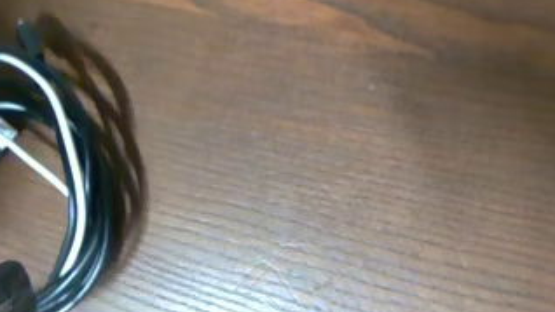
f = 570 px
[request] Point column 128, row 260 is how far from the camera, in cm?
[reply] 26
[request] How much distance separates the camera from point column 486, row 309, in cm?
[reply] 22
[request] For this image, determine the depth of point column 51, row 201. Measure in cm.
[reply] 27
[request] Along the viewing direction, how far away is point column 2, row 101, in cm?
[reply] 27
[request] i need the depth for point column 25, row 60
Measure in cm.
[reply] 26
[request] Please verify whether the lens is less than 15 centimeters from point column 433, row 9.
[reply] Nope.
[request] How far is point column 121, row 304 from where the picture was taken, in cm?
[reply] 26
